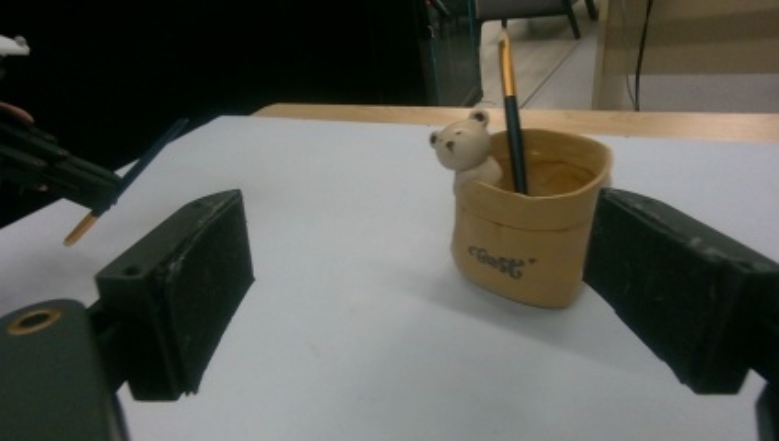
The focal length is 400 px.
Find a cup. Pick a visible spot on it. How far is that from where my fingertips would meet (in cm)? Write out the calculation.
Where the fingertips would meet: pixel (420, 243), depth ≈ 11.2 cm
Cup: pixel (528, 228), depth ≈ 19.1 cm
Ahead = object depth - fingertip depth = 19.1 - 11.2 = 7.9 cm
Right of the fingertips ≈ 5.8 cm
Down from the fingertips ≈ -0.2 cm
Distance = √(ahead² + right² + down²) = √(7.9² + 5.8² + (-0.2)²) = 9.8 cm
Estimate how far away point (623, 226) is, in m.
0.087
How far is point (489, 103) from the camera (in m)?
2.236
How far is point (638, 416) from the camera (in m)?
0.166
